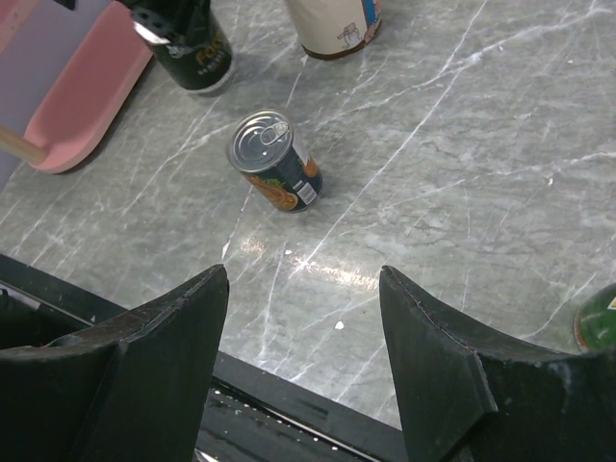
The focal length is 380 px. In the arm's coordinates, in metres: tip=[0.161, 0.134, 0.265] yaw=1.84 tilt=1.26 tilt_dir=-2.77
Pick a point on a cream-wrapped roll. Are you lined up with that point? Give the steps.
Cream-wrapped roll: at (334, 28)
Where the gripper would land if lowered straight down: (395, 335)
Gap right in the picture ≈ -0.043 m
Gap up in the picture ≈ 0.377 m
Picture right, in the arm's axes = (cos(yaw), sin(yaw)) = (cos(1.84), sin(1.84)) = (-0.266, 0.964)
Picture up, in the arm's axes = (-sin(yaw), cos(yaw)) = (-0.964, -0.266)
Move = gap right × picture right + gap up × picture up = -0.043 × (-0.266, 0.964) + 0.377 × (-0.964, -0.266) = (-0.352, -0.142) m
Target = tip + move = (0.161, 0.134) + (-0.352, -0.142) = (-0.191, -0.008) m
Length of the move = √((-0.352)² + (-0.142)²) = 0.380 m
Lined up (within 0.02 m)? 0.380 ≥ 0.02, so no
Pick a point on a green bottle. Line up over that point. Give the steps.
Green bottle: at (595, 318)
Where the gripper would land if lowered straight down: (395, 335)
Gap right in the picture ≈ 0.157 m
Gap up in the picture ≈ 0.002 m
Picture right, in the arm's axes = (cos(yaw), sin(yaw)) = (cos(1.84), sin(1.84)) = (-0.266, 0.964)
Picture up, in the arm's axes = (-sin(yaw), cos(yaw)) = (-0.964, -0.266)
Move = gap right × picture right + gap up × picture up = 0.157 × (-0.266, 0.964) + 0.002 × (-0.964, -0.266) = (-0.044, 0.151) m
Target = tip + move = (0.161, 0.134) + (-0.044, 0.151) = (0.117, 0.285) m
Length of the move = √((-0.044)² + 0.151²) = 0.157 m
Already lined up (within 0.02 m)? 0.157 ≥ 0.02, so no
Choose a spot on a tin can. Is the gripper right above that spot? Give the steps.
Tin can: at (266, 151)
Where the gripper would land if lowered straight down: (395, 335)
Gap right in the picture ≈ -0.101 m
Gap up in the picture ≈ 0.171 m
Picture right, in the arm's axes = (cos(yaw), sin(yaw)) = (cos(1.84), sin(1.84)) = (-0.266, 0.964)
Picture up, in the arm's axes = (-sin(yaw), cos(yaw)) = (-0.964, -0.266)
Move = gap right × picture right + gap up × picture up = -0.101 × (-0.266, 0.964) + 0.171 × (-0.964, -0.266) = (-0.138, -0.143) m
Target = tip + move = (0.161, 0.134) + (-0.138, -0.143) = (0.023, -0.009) m
Length of the move = √((-0.138)² + (-0.143)²) = 0.199 m
Lined up (within 0.02 m)? 0.199 ≥ 0.02, so no
